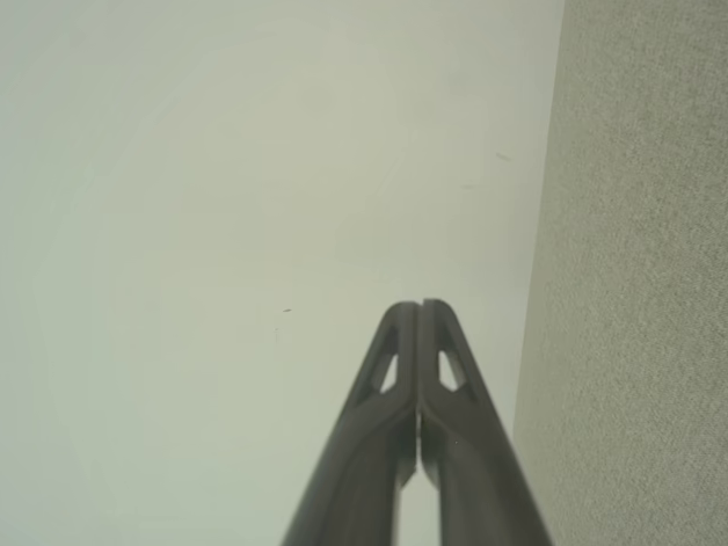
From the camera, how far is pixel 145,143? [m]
0.574m from the camera.
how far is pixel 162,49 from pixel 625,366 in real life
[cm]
Looks like 48.5cm.
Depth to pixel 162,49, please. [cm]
It's about 55.1cm away.
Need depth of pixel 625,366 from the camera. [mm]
It's roughly 274mm from the lens.
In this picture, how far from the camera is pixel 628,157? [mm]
About 281mm from the camera.
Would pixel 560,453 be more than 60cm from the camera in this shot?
No
